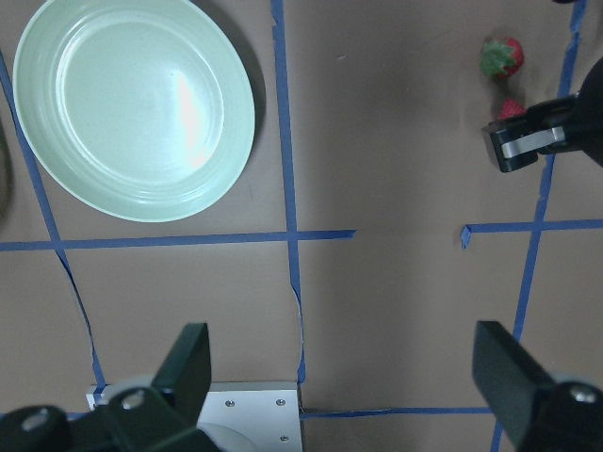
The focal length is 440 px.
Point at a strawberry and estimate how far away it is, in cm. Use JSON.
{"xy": [501, 54], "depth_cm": 33.5}
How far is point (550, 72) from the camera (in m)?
0.366
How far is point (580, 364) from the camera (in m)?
0.498
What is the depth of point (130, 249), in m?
0.445
